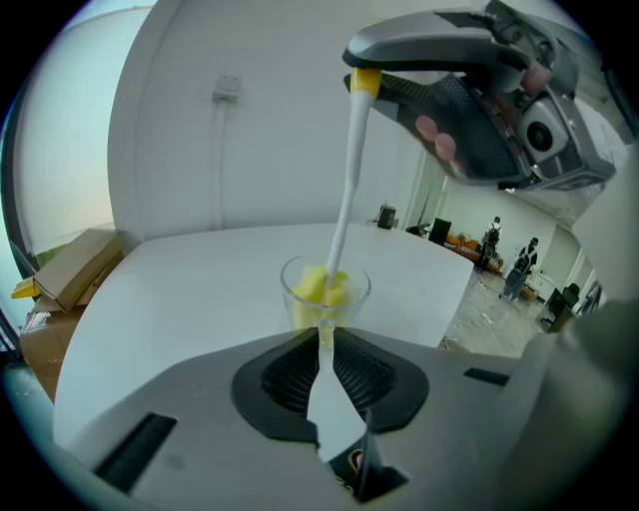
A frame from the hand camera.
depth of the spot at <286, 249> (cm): 39.1
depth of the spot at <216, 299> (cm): 19.8
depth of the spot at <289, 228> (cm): 56.0
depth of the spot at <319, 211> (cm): 73.6
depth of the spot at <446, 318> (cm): 21.3
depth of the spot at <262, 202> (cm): 54.2
